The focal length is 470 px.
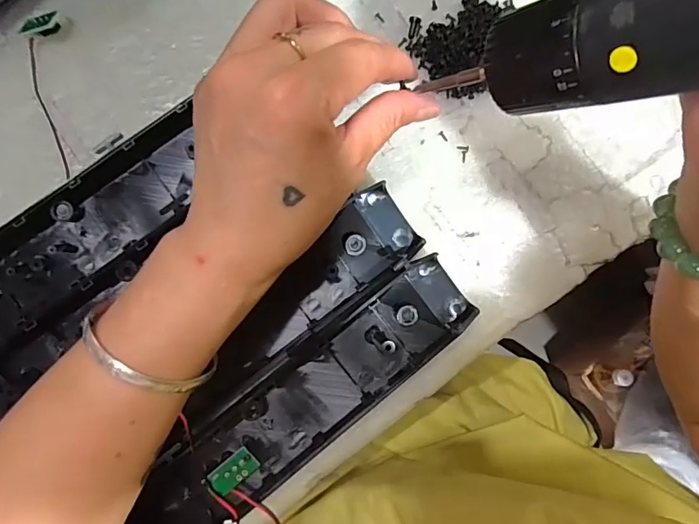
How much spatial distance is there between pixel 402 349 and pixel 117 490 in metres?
0.165

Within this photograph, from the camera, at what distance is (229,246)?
0.181 metres

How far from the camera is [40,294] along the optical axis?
26.3cm

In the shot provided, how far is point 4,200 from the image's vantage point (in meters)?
0.275

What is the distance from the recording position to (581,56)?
0.128m

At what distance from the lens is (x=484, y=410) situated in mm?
347

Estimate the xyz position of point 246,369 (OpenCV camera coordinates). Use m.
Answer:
(-0.063, 0.065, 0.281)

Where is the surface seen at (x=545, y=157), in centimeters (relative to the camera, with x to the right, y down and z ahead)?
(12.3, -6.6, 29.8)

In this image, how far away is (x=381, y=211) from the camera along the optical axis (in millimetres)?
288

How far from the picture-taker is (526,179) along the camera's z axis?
0.976ft

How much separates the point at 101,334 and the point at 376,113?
0.144 meters

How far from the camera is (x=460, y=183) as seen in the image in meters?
0.297

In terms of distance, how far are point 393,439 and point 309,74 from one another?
262 millimetres

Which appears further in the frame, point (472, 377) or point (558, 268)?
point (472, 377)

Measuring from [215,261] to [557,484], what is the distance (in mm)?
233

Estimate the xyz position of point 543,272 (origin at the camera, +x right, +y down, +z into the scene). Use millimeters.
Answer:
(121, 6, 297)

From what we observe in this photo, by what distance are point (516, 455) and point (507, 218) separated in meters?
0.146

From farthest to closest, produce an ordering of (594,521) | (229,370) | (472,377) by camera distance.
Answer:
(472,377) > (229,370) > (594,521)

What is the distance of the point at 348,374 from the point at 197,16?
0.243 m

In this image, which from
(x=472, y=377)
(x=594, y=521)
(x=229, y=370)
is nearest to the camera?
(x=594, y=521)

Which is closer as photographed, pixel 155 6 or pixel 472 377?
pixel 155 6

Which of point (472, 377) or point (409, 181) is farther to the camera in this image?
point (472, 377)

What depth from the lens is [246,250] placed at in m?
0.181
